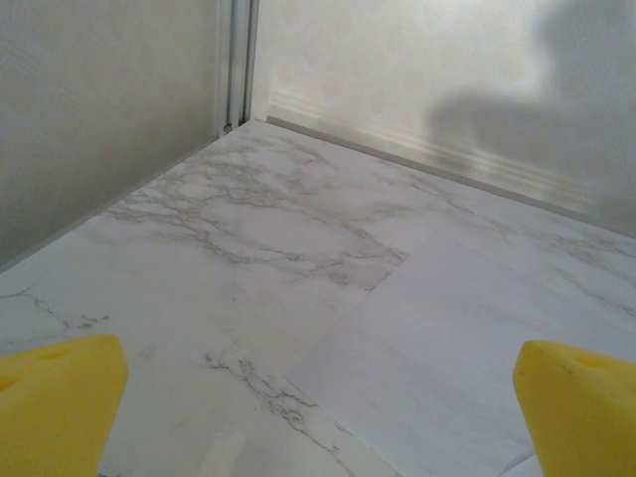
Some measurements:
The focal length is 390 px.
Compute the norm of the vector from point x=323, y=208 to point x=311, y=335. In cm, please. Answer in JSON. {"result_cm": 14.7}
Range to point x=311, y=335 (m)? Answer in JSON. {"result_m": 0.241}
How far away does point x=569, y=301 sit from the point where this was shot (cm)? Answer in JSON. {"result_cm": 31.1}
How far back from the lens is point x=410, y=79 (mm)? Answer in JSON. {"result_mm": 438}
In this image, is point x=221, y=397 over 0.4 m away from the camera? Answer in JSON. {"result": false}
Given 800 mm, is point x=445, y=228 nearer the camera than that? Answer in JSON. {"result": true}
